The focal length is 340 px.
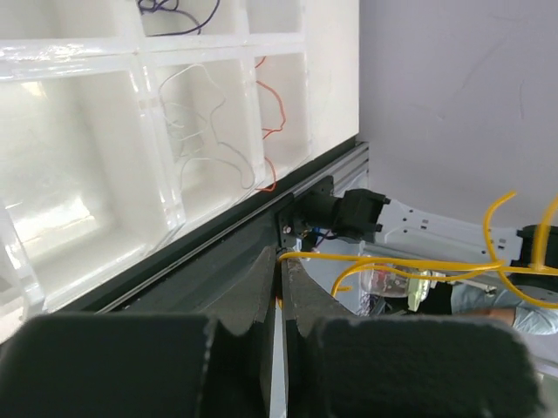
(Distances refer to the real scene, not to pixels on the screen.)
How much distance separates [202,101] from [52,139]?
0.150 m

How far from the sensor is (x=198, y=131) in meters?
0.370

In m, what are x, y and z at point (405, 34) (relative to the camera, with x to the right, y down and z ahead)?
(0.265, -0.384, 0.721)

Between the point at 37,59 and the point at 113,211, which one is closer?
the point at 37,59

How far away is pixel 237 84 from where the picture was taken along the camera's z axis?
0.355 metres

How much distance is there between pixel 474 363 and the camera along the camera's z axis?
0.030 meters

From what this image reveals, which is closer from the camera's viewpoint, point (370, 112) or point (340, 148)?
point (340, 148)

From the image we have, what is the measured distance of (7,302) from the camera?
265mm

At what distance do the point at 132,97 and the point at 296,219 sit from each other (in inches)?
13.66

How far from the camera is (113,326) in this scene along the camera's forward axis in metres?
0.032

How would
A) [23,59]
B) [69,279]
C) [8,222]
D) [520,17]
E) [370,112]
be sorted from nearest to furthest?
[23,59], [8,222], [69,279], [520,17], [370,112]

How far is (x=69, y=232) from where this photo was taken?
0.290m

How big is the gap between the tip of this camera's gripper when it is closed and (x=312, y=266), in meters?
0.509

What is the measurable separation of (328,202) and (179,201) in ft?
1.017

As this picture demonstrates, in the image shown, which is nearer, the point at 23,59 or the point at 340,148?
the point at 23,59

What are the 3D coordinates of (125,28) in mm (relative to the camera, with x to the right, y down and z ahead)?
(-103, -123, 223)

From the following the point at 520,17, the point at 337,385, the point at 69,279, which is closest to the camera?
the point at 337,385

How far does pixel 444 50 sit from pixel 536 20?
15.1 cm

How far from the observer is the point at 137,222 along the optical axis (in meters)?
0.334

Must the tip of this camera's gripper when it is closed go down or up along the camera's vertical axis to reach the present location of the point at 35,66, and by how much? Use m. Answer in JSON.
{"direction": "up", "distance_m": 0.098}

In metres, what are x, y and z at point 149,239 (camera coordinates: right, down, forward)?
(-0.122, 0.023, 0.316)

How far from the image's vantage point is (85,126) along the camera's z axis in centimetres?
28.0

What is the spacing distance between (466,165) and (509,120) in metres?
0.121

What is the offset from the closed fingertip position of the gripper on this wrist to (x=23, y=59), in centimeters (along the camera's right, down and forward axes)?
(-13.5, -9.9, 3.0)

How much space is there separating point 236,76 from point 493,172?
63.1cm

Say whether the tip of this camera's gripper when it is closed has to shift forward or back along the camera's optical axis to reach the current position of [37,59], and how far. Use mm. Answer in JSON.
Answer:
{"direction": "forward", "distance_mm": 35}

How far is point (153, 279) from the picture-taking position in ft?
1.230
